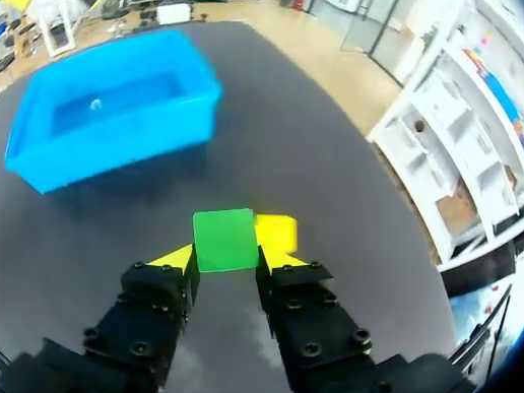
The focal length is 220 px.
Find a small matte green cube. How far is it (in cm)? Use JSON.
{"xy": [224, 233], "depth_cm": 10.2}
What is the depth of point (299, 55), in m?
1.855
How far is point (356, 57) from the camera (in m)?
2.153
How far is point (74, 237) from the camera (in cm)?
16.2
